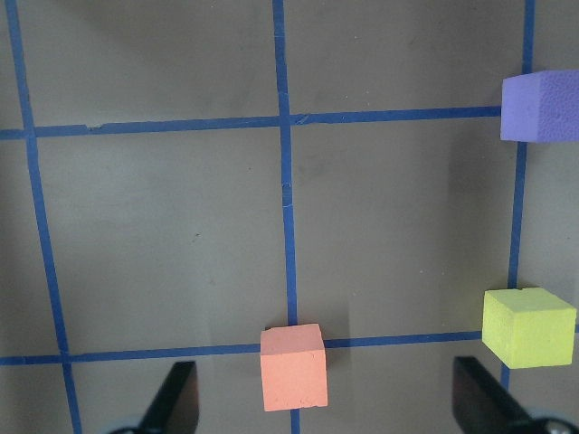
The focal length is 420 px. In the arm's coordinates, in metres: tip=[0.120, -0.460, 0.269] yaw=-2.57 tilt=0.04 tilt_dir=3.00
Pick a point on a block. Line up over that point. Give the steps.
Block: pixel (527, 323)
Where the gripper would land: (295, 237)
Gap right in the image: about 0.215 m
Gap up in the image: about -0.079 m
Image right, in the arm's axes = (cos(yaw), sin(yaw)) = (cos(-2.57), sin(-2.57)) = (-0.841, -0.541)
Image up, in the arm's axes = (-sin(yaw), cos(yaw)) = (0.541, -0.841)
Move = gap right * image right + gap up * image up = 0.215 * (-0.841, -0.541) + (-0.079) * (0.541, -0.841) = (-0.224, -0.050) m
New position = tip + move = (0.120, -0.460) + (-0.224, -0.050) = (-0.104, -0.510) m
Distance to move = sqrt((-0.224)^2 + (-0.050)^2) = 0.230 m
Already lined up (within 0.02 m)? 0.230 >= 0.02, so no
